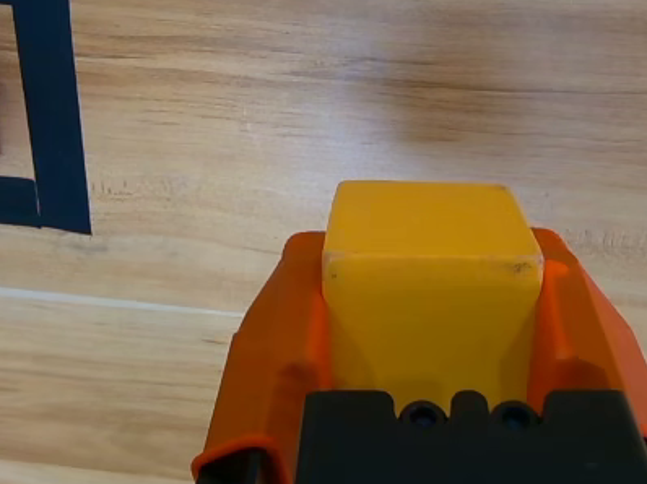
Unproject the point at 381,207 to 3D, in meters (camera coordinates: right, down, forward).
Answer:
(0.012, -0.007, 0.132)

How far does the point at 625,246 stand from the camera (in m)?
0.220

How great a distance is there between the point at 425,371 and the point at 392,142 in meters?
0.114

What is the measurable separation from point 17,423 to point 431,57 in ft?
0.797

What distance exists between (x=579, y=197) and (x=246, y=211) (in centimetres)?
12.1

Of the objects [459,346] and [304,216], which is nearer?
[459,346]

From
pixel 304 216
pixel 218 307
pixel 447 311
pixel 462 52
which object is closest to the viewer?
pixel 447 311

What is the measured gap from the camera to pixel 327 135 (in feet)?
0.731

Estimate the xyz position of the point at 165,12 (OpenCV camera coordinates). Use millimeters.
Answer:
(-52, -76, 215)

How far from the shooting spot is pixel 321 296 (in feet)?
0.396

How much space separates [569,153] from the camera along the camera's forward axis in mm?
210

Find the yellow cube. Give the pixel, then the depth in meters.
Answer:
(429, 285), 0.115 meters

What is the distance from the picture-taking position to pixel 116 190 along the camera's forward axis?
0.808 ft

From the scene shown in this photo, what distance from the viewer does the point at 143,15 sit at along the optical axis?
217 mm

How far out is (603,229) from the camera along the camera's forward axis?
21.9 cm

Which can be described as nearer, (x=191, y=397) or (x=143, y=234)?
(x=143, y=234)

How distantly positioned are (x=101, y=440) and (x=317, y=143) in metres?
0.174

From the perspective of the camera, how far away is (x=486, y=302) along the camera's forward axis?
0.115 meters
